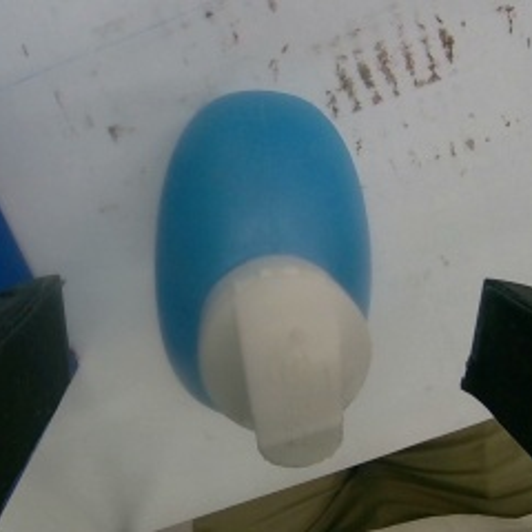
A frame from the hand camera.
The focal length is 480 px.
Which of the bottle seen at (262, 229) or the white cap seen at (287, 346) leaves more empty space between itself and the top of the image?
a. the bottle
b. the white cap
b
If your eyes travel down the frame, which of the white cap seen at (287, 346) or the bottle seen at (262, 229) is the final one they meet?
a. the bottle
b. the white cap
b
